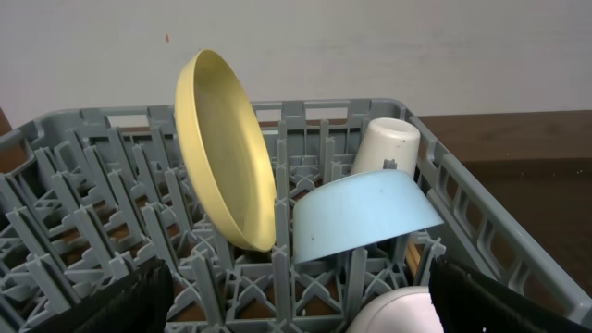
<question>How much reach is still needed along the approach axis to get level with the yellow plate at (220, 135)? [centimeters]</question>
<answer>approximately 20.7 centimeters</answer>
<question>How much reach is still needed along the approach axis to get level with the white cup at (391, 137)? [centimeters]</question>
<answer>approximately 22.2 centimeters</answer>
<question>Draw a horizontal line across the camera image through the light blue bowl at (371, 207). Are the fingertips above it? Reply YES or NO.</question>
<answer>NO</answer>
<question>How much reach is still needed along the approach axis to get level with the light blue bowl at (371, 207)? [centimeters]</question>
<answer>approximately 9.0 centimeters</answer>
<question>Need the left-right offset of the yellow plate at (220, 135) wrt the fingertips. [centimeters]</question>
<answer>left 7.5 centimeters</answer>
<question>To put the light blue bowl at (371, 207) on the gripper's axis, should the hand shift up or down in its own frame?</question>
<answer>down</answer>
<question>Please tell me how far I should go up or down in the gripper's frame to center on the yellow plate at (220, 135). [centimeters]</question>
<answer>down 3.0 centimeters</answer>
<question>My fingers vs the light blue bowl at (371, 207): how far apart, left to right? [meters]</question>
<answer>right 0.048 meters</answer>
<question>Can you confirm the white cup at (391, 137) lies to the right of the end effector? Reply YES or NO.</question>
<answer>YES</answer>
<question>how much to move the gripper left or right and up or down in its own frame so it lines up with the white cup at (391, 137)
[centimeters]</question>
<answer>right 9.7 centimeters and down 3.7 centimeters</answer>
